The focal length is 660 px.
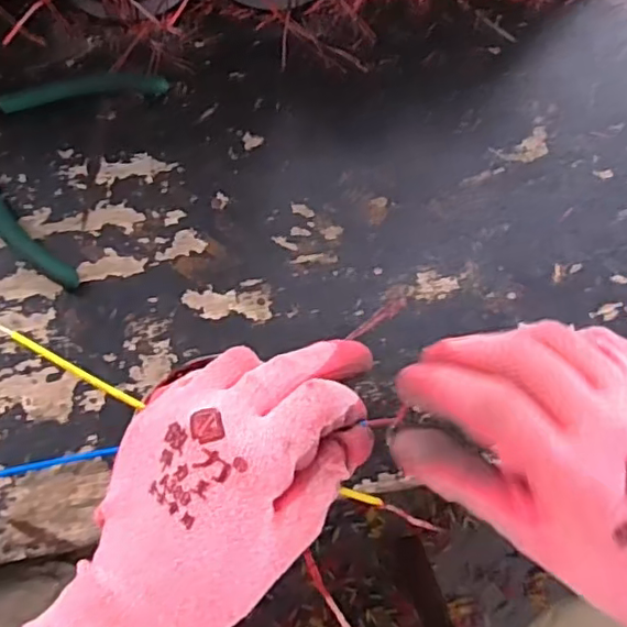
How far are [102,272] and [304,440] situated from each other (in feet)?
0.508

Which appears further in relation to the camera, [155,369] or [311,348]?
[155,369]

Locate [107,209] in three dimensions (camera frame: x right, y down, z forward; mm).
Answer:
(-117, -60, 355)

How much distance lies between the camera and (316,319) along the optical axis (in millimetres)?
352

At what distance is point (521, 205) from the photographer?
37.5 cm

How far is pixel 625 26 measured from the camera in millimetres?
400

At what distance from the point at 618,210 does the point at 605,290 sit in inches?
1.91

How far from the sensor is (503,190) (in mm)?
376

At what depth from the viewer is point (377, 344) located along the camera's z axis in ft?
1.157

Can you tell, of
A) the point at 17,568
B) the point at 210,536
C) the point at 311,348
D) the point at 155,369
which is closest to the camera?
the point at 210,536

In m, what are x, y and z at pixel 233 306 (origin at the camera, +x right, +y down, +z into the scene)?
(-0.044, -0.006, 0.350)

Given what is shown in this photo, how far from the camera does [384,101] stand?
38.0cm

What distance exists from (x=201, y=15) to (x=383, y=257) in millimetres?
188

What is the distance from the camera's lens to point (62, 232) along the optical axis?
13.67 inches

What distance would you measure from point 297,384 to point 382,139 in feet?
0.557

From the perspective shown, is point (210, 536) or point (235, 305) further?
point (235, 305)

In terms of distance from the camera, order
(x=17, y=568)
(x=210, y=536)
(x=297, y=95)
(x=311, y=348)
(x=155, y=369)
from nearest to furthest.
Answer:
1. (x=210, y=536)
2. (x=311, y=348)
3. (x=155, y=369)
4. (x=297, y=95)
5. (x=17, y=568)

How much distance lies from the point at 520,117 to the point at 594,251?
8.6 cm

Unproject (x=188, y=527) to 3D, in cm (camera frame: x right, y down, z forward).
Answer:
(-4.7, 7.5, 24.9)

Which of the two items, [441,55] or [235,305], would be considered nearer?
[235,305]

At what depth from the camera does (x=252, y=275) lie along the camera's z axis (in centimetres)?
35.4

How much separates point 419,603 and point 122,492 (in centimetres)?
67.6

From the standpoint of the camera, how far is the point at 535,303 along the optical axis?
14.29 inches
